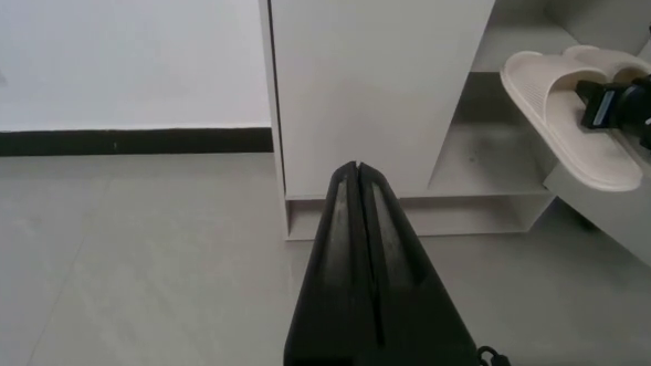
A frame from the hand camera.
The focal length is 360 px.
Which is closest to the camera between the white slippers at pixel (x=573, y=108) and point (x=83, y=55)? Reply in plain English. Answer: The white slippers at pixel (x=573, y=108), by the look of it.
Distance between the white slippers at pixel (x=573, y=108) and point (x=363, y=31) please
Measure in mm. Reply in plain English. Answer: 183 mm or so.
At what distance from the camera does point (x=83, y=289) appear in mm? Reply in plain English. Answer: Approximately 488 mm.
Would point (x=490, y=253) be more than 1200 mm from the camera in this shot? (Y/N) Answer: N
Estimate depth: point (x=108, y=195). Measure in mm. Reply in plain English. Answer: I'd estimate 577 mm.
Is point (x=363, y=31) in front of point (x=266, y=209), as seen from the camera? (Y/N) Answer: Y
